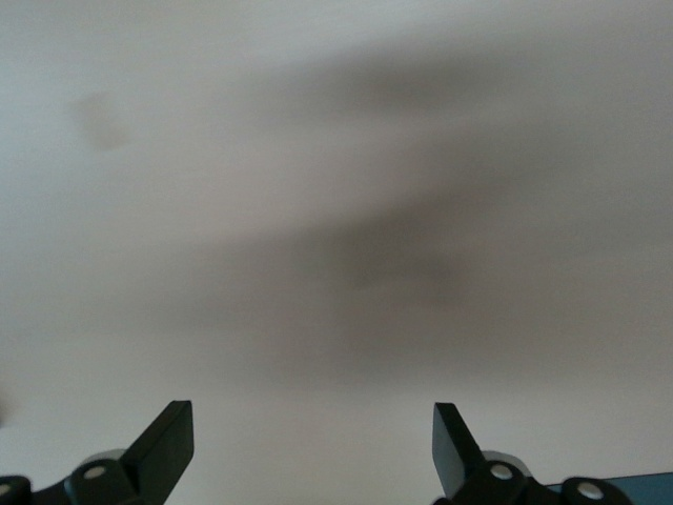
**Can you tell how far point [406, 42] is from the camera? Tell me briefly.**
Point [406, 42] sits 20 centimetres from the camera.

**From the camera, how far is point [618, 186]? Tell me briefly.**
Point [618, 186] lies at roughly 22 centimetres from the camera.

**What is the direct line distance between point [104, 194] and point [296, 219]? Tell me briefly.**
The actual distance between point [104, 194] and point [296, 219] is close to 13 centimetres.

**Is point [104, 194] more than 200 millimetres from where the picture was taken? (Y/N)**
Y

